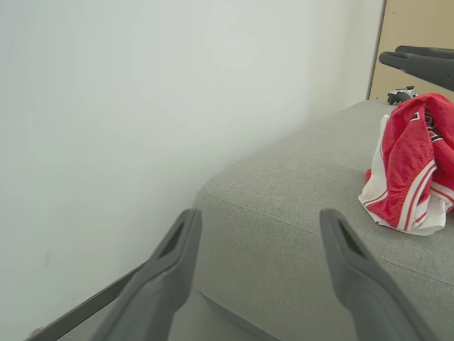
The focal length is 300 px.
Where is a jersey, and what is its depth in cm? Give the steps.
Pixel: (426, 165)
Edge pixels: (412, 233), (452, 104)
Apparent size = √((452 - 412)² + (233 - 104)²) = 135 px
True size ≈ 18.3 cm
Distance = focal length × true size / apparent size = 300 × 18.3 / 135 = 40.7 cm
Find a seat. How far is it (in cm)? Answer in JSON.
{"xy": [303, 208], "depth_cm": 49.1}
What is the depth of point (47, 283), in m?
0.62
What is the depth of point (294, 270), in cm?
47.0
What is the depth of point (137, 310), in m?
0.07
